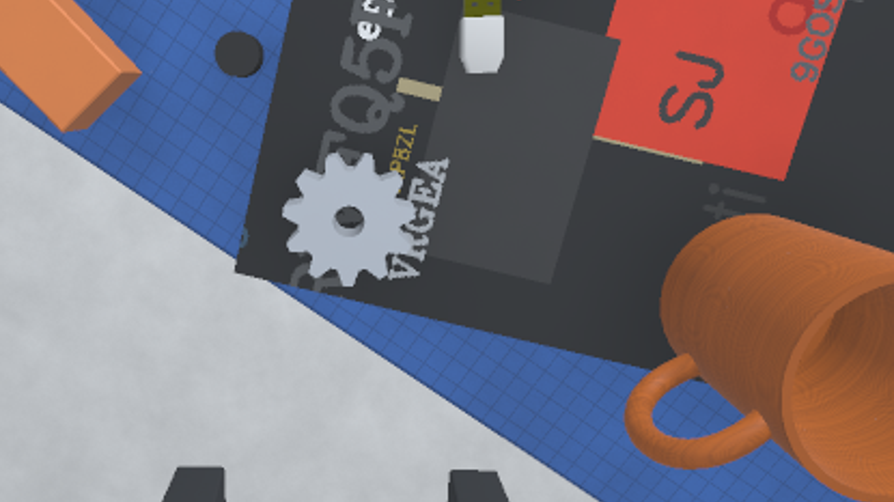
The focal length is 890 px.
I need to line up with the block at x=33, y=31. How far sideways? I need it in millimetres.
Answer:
111 millimetres left
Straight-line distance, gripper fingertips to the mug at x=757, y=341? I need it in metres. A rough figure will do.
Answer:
0.19 metres
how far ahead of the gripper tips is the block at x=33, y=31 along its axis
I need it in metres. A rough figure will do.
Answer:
0.21 metres
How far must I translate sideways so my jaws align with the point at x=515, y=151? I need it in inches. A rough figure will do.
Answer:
3 inches right
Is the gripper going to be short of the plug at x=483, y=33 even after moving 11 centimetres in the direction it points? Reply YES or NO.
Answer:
YES
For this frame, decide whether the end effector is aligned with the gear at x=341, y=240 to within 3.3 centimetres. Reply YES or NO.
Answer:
YES
